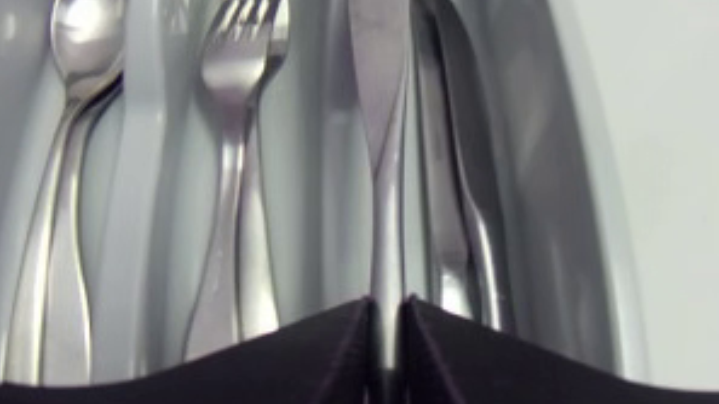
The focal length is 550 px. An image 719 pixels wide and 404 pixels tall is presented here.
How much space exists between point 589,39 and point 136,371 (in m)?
0.218

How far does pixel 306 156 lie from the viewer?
0.576 feet

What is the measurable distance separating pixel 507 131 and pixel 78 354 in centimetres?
15.9

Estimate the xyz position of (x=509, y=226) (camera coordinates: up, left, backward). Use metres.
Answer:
(-0.008, -0.048, -0.174)

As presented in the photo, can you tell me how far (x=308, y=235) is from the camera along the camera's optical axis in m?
0.164

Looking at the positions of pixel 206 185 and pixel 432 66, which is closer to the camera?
pixel 206 185

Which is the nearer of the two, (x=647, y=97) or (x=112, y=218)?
(x=112, y=218)

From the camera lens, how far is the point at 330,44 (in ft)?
0.524

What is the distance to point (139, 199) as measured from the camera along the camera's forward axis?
152mm

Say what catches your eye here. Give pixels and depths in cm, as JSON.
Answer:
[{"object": "steel fork", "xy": [243, 49], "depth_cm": 17.4}, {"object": "steel tablespoon", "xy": [78, 76], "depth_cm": 18.1}, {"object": "steel table knife", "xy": [461, 124], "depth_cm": 19.0}]

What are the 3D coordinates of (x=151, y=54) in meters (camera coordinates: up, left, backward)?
(0.045, 0.065, -0.158)

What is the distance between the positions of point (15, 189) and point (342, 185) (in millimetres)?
120

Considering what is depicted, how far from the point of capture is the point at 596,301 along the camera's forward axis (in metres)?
0.125

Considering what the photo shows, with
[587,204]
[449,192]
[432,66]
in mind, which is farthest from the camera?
[432,66]

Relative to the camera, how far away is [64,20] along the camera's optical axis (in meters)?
0.181

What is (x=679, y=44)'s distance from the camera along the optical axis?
22.7 centimetres

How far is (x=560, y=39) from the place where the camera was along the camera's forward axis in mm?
147

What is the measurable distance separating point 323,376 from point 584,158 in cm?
9.9
